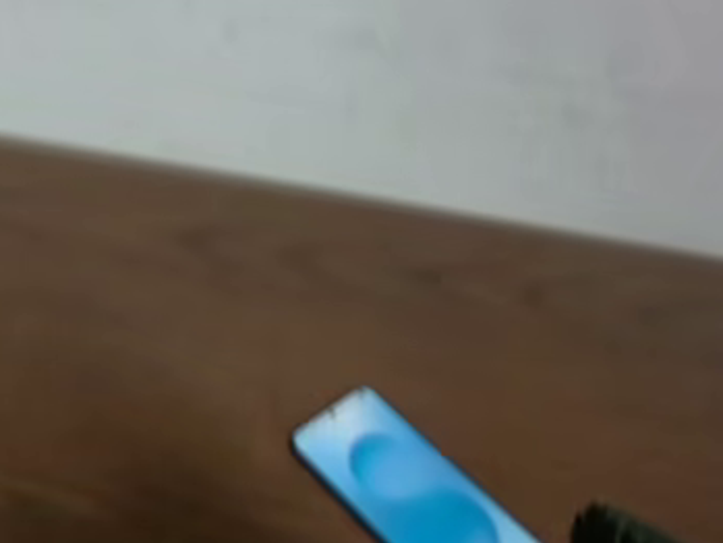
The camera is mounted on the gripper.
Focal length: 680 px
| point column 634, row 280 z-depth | 65.3 cm |
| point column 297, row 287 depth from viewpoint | 52.2 cm |
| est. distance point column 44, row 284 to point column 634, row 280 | 50.8 cm |
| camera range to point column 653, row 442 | 50.1 cm |
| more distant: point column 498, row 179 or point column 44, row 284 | point column 498, row 179 |
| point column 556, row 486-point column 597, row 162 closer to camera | point column 556, row 486 |
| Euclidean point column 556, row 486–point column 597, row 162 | 31.5 cm |
